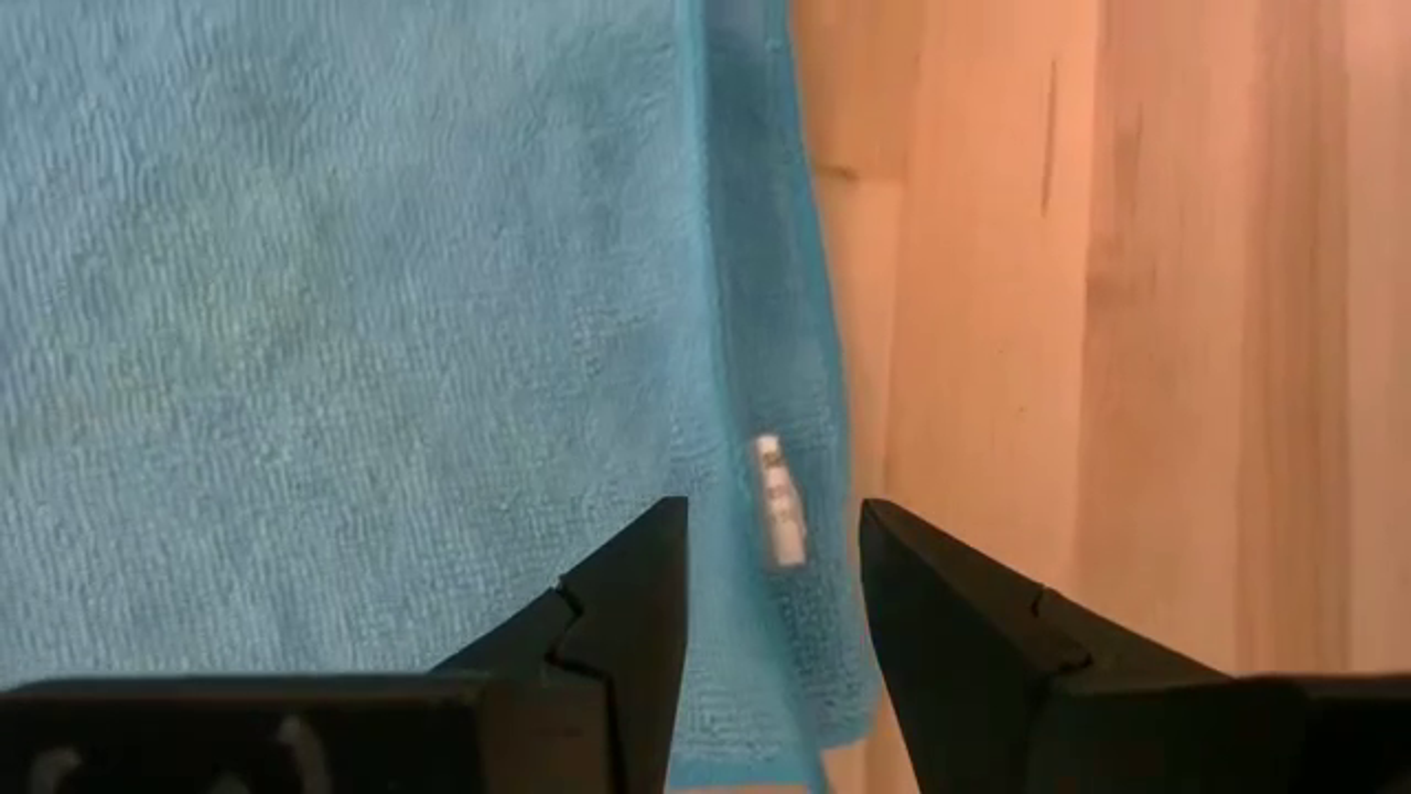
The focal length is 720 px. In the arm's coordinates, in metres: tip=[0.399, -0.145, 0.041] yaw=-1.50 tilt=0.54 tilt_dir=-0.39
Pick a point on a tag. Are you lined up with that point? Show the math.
Tag: pixel (772, 506)
Going straight down, the gripper lands at: (730, 522)
Gap right in the image ≈ 0.008 m
Gap up in the image ≈ 0.002 m
Image right, in the arm's axes = (cos(yaw), sin(yaw)) = (cos(-1.50), sin(-1.50)) = (0.071, -0.997)
Image up, in the arm's axes = (-sin(yaw), cos(yaw)) = (0.997, 0.071)
Move = gap right * image right + gap up * image up = 0.008 * (0.071, -0.997) + 0.002 * (0.997, 0.071) = (0.003, -0.008) m
Goal = tip + move = (0.399, -0.145) + (0.003, -0.008) = (0.402, -0.153) m
Distance to move = sqrt(0.003^2 + (-0.008)^2) = 0.009 m
Lined up (within 0.02 m)? 0.009 < 0.02, so yes
